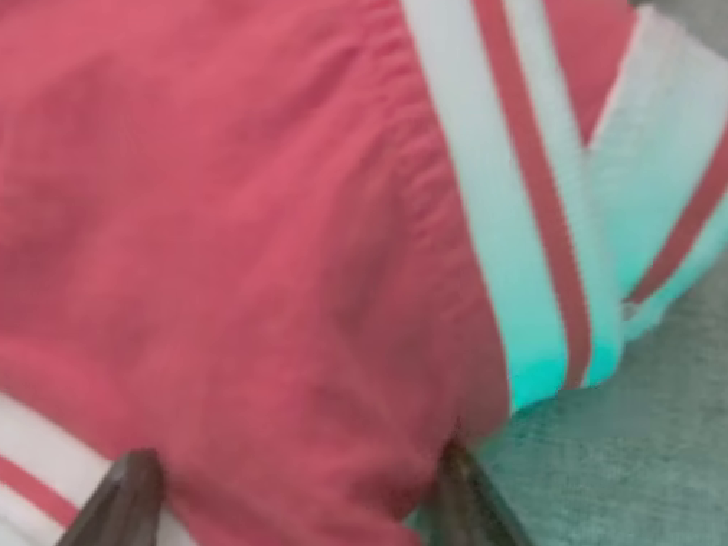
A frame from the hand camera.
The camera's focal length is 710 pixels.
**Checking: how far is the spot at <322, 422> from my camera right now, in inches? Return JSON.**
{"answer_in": 3.4}

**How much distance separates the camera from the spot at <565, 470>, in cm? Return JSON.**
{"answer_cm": 10.7}

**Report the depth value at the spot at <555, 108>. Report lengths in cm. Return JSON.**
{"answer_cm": 9.6}

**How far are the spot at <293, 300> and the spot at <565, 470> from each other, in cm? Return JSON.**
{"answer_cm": 5.1}

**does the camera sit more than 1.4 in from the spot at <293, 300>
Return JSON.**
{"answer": true}

